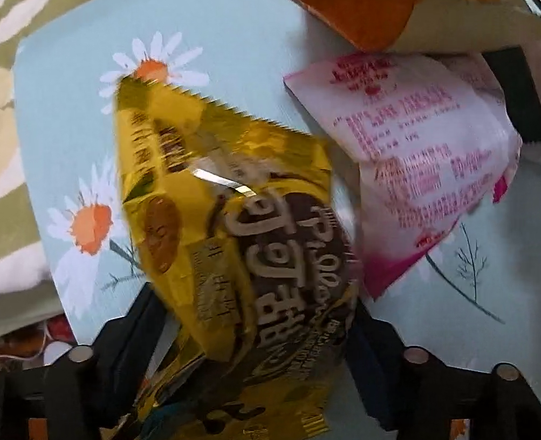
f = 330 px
Distance from camera: which is greater, the spot at (x=272, y=323) or the spot at (x=104, y=27)? Answer in a sentence.
Answer: In terms of distance to the camera, between the spot at (x=272, y=323) and the spot at (x=104, y=27) the larger belongs to the spot at (x=104, y=27).
Checking: how far is the spot at (x=252, y=415) from the spot at (x=104, y=27) (centimeters)? Answer in a sentence.
Answer: The vector from the spot at (x=252, y=415) to the spot at (x=104, y=27) has a length of 19.8 centimetres.
Depth to the spot at (x=266, y=381), please. Give it in centimeters. Answer in a sentence.
Answer: Judging by eye, the spot at (x=266, y=381) is 8.9 centimetres from the camera.
Work out how far the spot at (x=356, y=55) is from the camera's viewpoint. Give it in centimeters. Answer in a sentence.
Answer: The spot at (x=356, y=55) is at a depth of 13.1 centimetres.
Depth estimate for the spot at (x=252, y=415), please. Give it in centimeters. Answer in a sentence.
Answer: The spot at (x=252, y=415) appears at a camera distance of 9.6 centimetres.
I'm wondering how far the spot at (x=432, y=164) is from the spot at (x=266, y=381). Give it in centimeters. Answer in a sentence.
Answer: distance from the spot at (x=266, y=381) to the spot at (x=432, y=164) is roughly 8.1 centimetres
